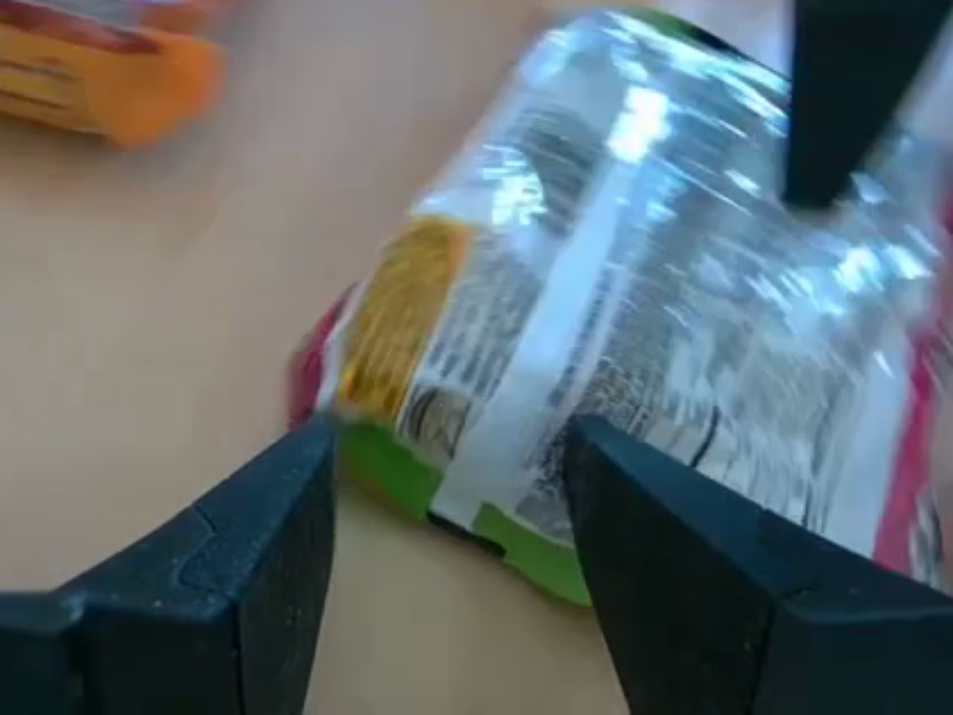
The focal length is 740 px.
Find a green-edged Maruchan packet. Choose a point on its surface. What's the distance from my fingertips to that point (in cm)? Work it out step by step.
Where the fingertips would meet: pixel (449, 442), depth ≈ 11.0 cm
Green-edged Maruchan packet: pixel (604, 282), depth ≈ 13.1 cm
Forward = object depth - fingertip depth = 13.1 - 11.0 = 2.1 cm
Right of the fingertips ≈ 3.0 cm
Down from the fingertips ≈ -2.5 cm
Total distance = √(forward² + right² + down²) = √(2.1² + 3.0² + (-2.5)²) = 4.4 cm
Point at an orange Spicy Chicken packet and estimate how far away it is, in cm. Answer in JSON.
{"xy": [23, 7], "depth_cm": 14.9}
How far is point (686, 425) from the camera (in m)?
0.119
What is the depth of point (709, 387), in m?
0.123
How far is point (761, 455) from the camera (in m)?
0.118
